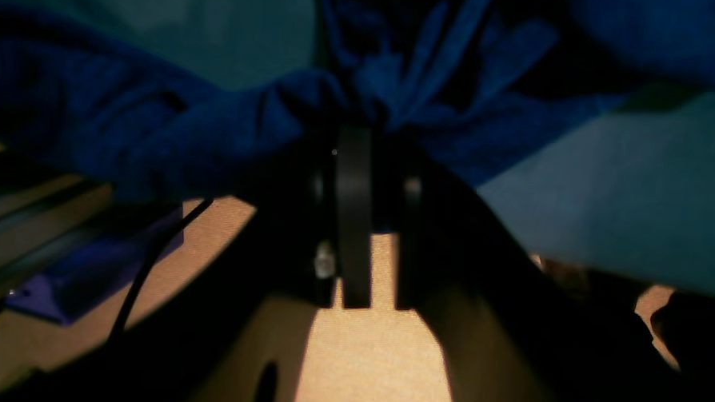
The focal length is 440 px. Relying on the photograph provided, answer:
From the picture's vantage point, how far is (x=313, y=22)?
12.3 cm

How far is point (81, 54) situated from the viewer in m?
0.139

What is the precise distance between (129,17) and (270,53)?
0.046 m

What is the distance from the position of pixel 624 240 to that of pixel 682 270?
0.021 meters

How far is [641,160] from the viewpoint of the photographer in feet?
0.392

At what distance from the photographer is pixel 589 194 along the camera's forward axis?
4.98 inches

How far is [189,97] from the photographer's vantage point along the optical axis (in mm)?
134

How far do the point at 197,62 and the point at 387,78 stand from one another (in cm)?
6.5

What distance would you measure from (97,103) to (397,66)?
0.311 feet

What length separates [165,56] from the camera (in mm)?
137

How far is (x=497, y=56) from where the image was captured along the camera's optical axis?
0.347ft

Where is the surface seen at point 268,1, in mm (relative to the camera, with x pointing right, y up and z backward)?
(-26, 57, -124)

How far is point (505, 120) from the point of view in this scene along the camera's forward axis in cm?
11.0

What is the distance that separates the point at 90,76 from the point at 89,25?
0.016 m

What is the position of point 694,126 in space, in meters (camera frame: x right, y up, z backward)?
(0.091, 0.020, -0.113)

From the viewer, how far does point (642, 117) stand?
0.114 metres

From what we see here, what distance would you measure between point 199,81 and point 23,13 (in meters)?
0.059

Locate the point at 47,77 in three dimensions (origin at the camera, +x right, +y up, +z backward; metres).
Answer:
(-0.098, 0.039, -0.139)
